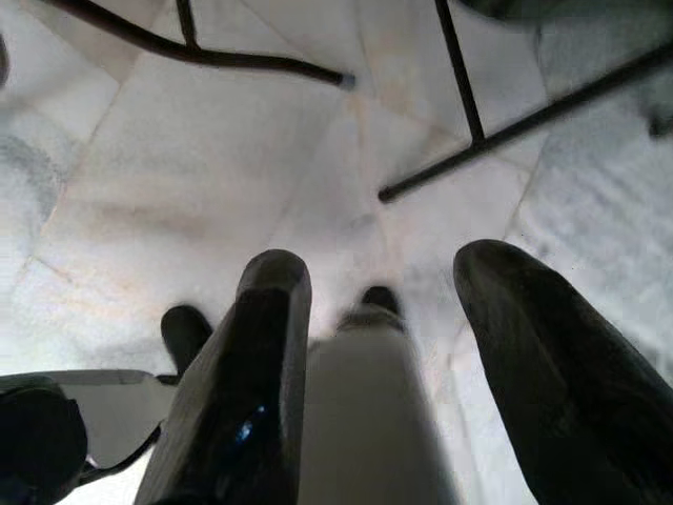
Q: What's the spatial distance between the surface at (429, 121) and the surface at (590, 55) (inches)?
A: My estimate is 10.4 inches.
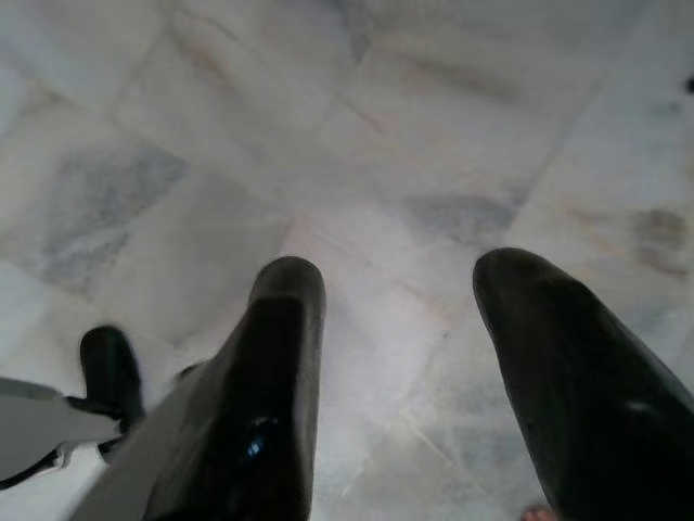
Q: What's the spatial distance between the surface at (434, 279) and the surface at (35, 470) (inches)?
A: My estimate is 20.0 inches.
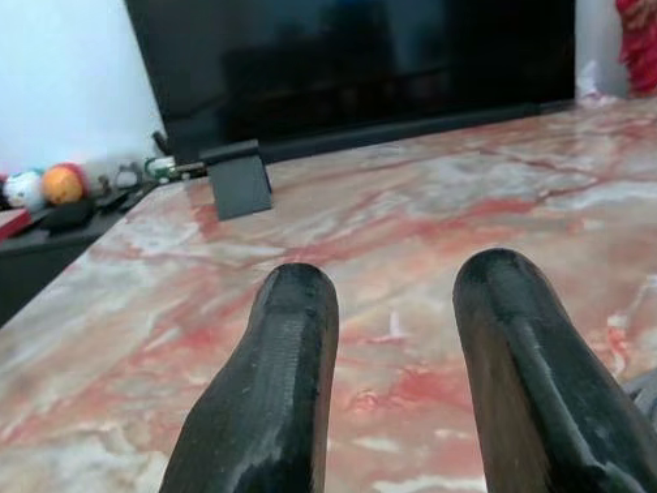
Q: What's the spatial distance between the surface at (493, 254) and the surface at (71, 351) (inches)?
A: My estimate is 15.6 inches.
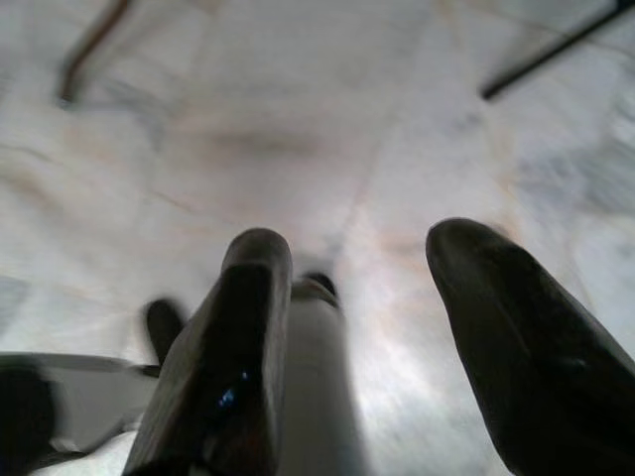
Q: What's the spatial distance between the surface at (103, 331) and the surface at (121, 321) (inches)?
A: My estimate is 1.3 inches.
